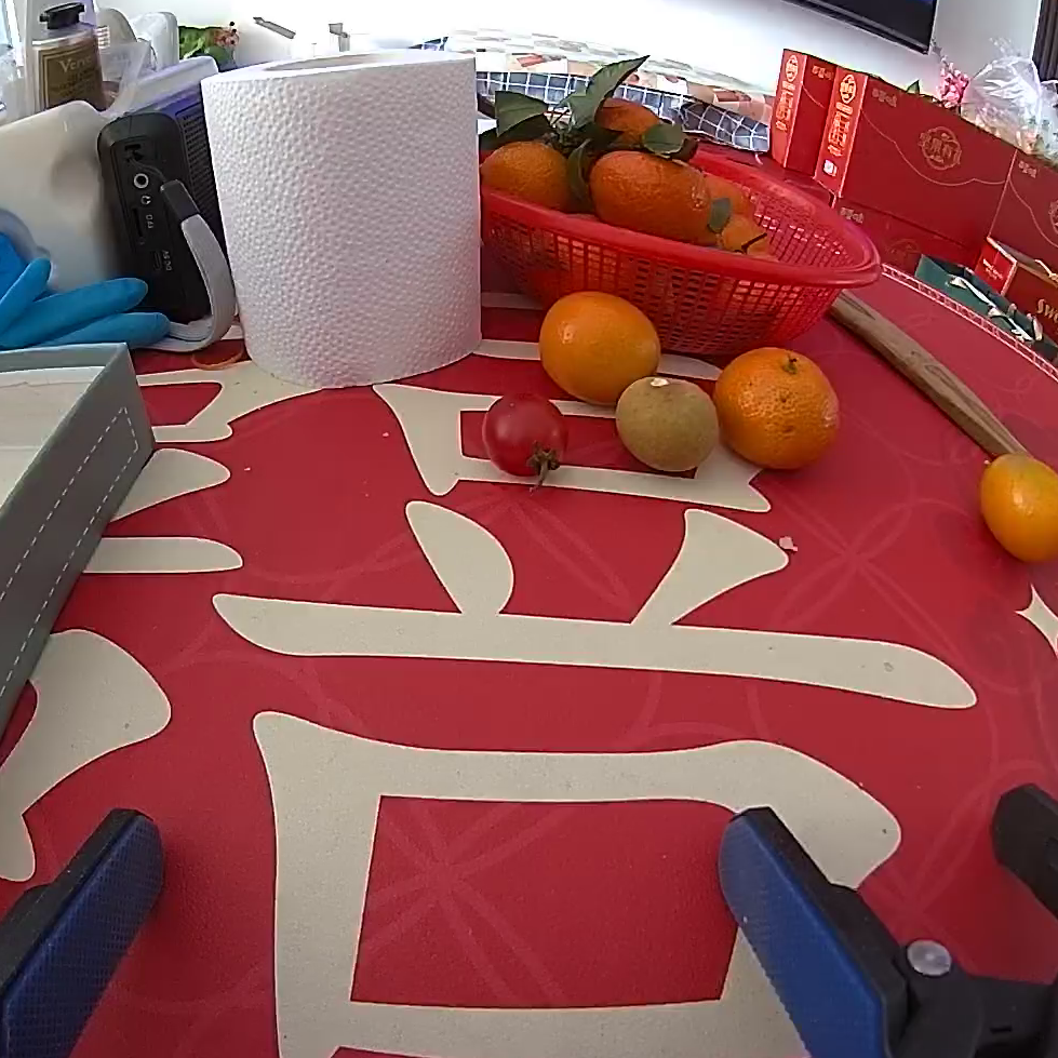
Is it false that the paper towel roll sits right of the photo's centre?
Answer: yes
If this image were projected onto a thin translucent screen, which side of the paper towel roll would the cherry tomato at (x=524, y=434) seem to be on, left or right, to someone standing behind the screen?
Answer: left
